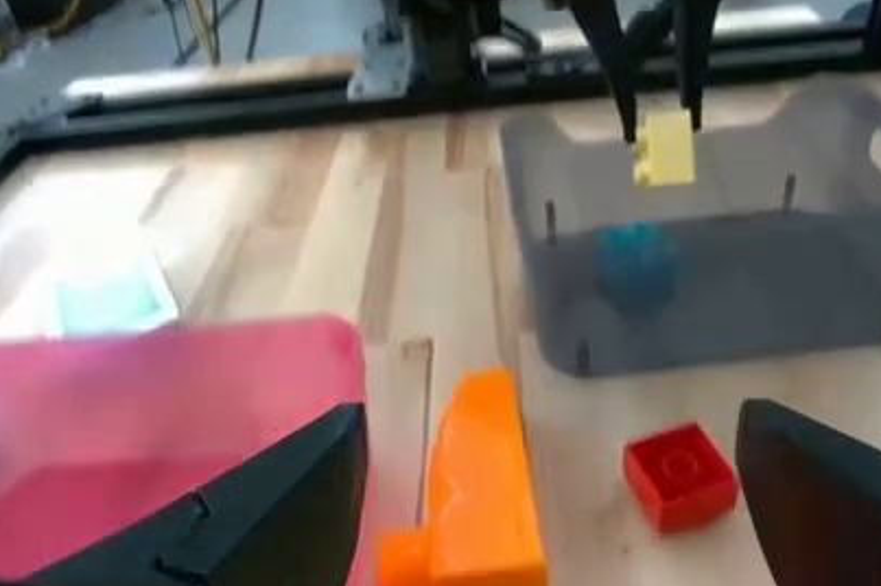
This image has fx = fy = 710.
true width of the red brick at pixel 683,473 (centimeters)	3.6
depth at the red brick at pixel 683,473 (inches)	10.5
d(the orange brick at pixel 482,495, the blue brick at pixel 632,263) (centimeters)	11.0
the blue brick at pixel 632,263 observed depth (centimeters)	28.8
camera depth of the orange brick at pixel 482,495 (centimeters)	25.1
